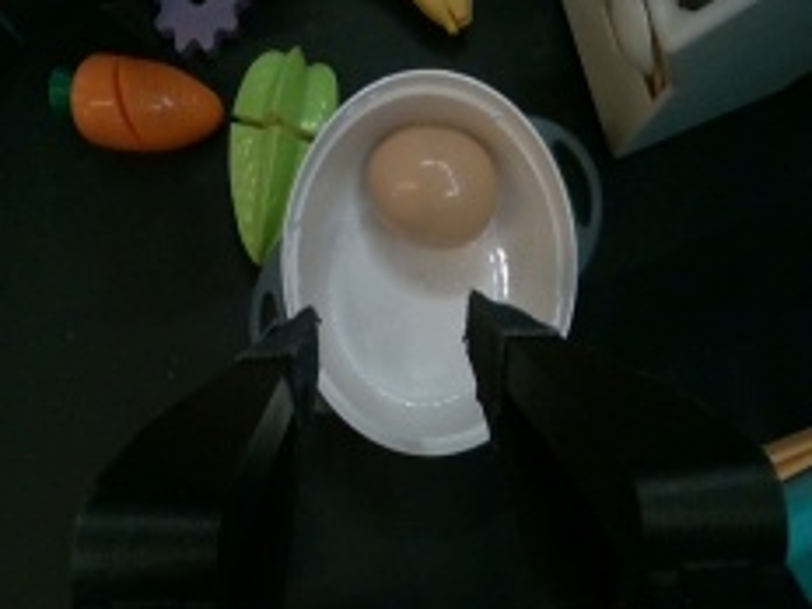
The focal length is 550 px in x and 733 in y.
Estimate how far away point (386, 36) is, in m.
0.275
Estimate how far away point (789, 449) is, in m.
0.133
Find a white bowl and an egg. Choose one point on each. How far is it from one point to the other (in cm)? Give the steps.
White bowl: at (393, 309), depth ≈ 25.5 cm
Egg: at (435, 187), depth ≈ 23.3 cm
Gap across the image ≈ 4.4 cm
Depth gap = 25.5 − 23.3 = 2.2 cm
Distance = √(gap across the image² + depth gap²) = √(4.4² + 2.2²) = 4.9 cm
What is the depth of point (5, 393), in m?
0.259
